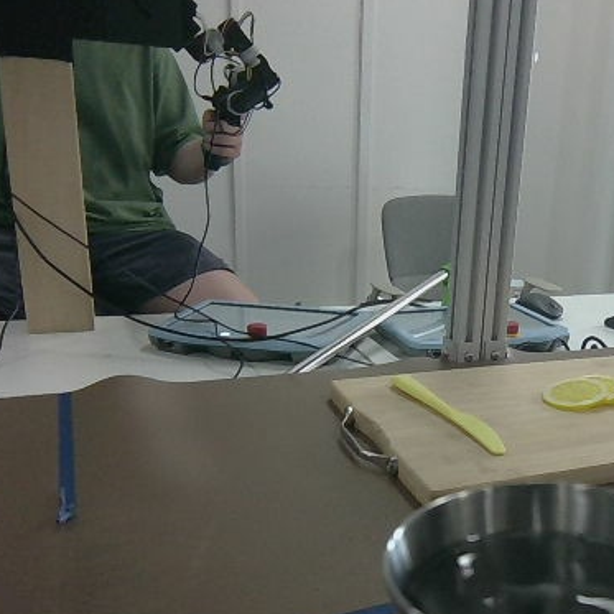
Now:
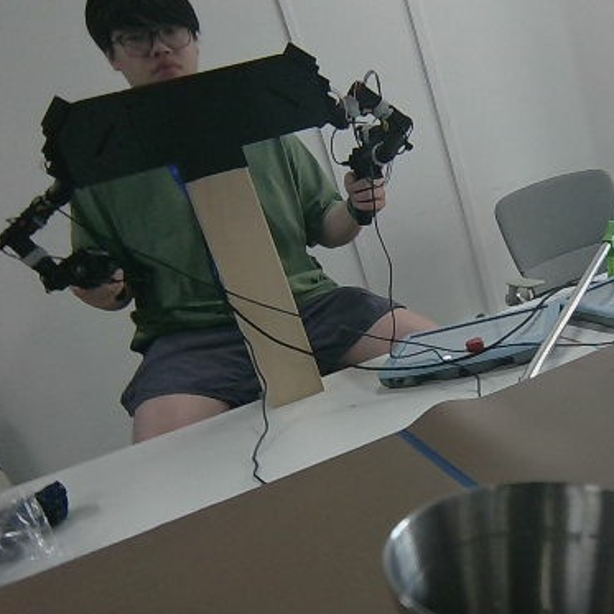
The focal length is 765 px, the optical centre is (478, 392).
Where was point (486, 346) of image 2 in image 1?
[269, 335]
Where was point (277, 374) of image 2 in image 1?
[43, 298]
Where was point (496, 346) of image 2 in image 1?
[279, 338]
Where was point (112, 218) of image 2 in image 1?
out of view
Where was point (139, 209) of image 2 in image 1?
out of view
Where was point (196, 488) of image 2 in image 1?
out of view
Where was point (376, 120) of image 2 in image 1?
[242, 65]
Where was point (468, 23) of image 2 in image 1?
[416, 19]
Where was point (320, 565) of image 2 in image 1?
out of view
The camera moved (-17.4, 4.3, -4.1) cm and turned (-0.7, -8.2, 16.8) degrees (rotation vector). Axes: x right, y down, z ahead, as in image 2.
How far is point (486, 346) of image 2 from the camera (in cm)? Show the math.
Match in image 1: (269, 335)
Lens distortion: small
Corrected for the turn = (269, 335) rotated by (0.7, 8.2, -16.8) degrees = (373, 373)
Parallax in x = 373 - 486 = -113 px
Pixels from centre = 373 - 478 = -105 px
Depth = (focal length * move right - pixels from centre * move ahead) / parallax = (765 * (-17.4) - (-105) * (-4.1)) / (-113) = (-13311 - 430.5) / (-113) = -13741.5 / (-113) = 121.6 cm
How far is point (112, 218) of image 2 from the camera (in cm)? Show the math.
Match in image 1: out of view, so can't triangulate
Depth by eye ≈ 156.3 cm
